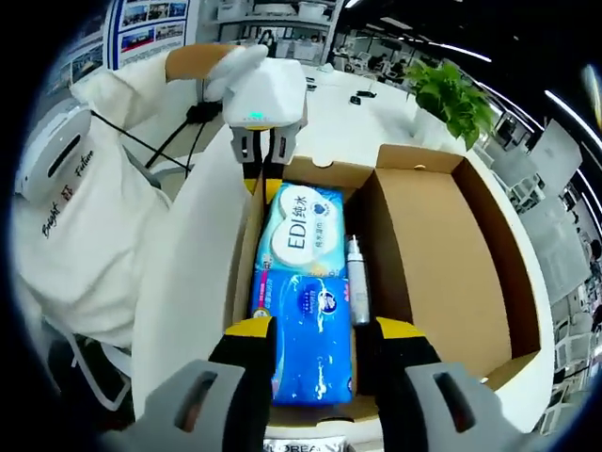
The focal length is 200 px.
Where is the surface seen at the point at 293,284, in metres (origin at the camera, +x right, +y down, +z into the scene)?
(-0.023, 0.054, 0.187)

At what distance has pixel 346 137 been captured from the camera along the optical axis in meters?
0.496

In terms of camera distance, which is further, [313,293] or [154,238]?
[154,238]

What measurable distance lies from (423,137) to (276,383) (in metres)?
0.748

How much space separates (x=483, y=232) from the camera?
0.670 ft

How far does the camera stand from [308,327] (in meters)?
0.167

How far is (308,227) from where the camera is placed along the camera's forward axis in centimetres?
22.8

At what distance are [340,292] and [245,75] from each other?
21.5 centimetres

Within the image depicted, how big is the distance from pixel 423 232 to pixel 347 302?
0.117 meters

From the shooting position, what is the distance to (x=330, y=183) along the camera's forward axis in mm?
285

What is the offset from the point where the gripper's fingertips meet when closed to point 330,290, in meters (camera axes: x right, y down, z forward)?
(0.002, 0.005, 0.064)

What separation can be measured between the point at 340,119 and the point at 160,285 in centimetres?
63.7

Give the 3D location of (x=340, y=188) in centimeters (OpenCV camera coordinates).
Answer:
(3.5, -6.3, 29.9)

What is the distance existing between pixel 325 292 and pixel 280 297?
4.4 cm

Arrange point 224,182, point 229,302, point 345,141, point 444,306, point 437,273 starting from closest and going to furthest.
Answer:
point 444,306
point 437,273
point 229,302
point 224,182
point 345,141

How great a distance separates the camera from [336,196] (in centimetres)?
27.7

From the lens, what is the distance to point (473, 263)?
17.9 cm

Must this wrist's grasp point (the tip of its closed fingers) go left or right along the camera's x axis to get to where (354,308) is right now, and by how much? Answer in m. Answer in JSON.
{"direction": "right", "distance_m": 0.031}

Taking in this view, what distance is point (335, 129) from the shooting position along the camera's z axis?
0.513 m

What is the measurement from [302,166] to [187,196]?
0.699 ft

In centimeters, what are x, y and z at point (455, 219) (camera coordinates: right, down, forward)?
(18.2, -1.3, 21.5)

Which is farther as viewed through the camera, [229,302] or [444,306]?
[229,302]

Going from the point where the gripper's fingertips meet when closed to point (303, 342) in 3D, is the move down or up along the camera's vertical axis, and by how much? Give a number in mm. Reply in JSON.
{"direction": "down", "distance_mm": 46}

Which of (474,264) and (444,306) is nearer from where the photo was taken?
(444,306)

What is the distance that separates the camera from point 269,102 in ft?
0.415

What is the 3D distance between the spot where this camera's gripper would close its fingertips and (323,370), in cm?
7.4

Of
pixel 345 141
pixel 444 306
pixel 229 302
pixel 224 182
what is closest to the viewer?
pixel 444 306
